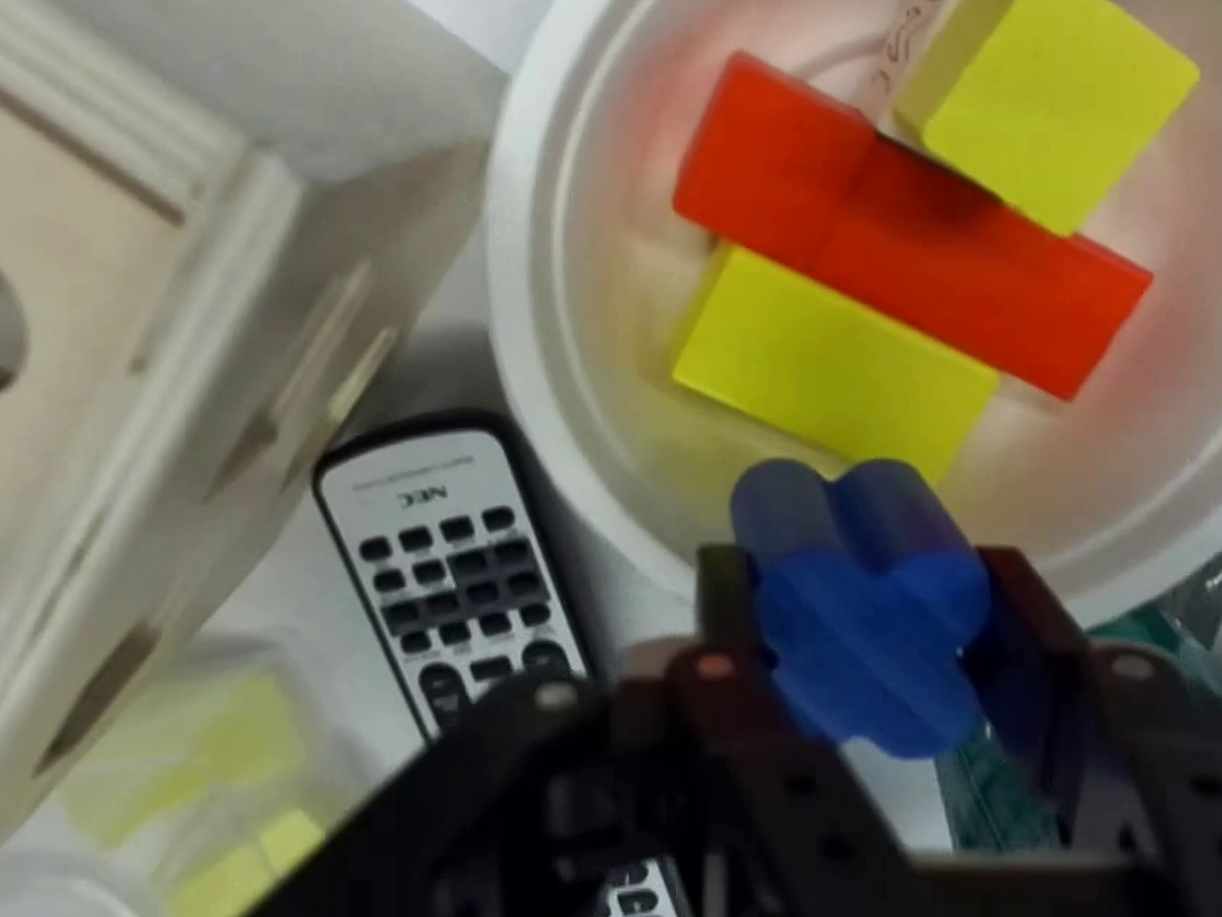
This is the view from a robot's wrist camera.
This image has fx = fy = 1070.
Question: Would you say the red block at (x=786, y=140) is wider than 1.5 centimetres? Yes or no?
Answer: Yes.

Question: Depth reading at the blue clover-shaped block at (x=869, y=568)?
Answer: 15.9 centimetres.

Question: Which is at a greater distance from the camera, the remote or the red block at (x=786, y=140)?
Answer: The remote is farther.

